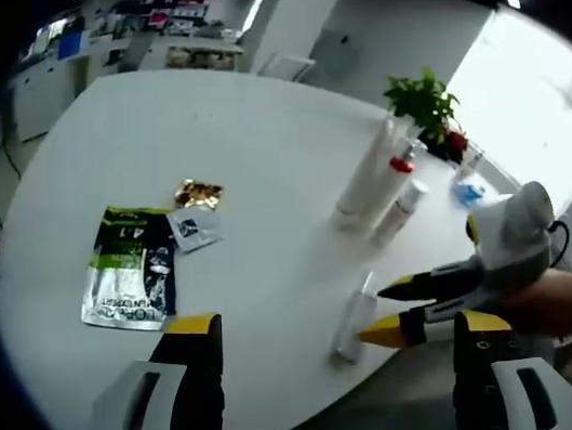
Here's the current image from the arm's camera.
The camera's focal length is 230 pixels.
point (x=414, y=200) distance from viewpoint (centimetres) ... 28
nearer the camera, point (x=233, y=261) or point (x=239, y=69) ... point (x=233, y=261)
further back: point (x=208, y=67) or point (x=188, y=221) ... point (x=208, y=67)
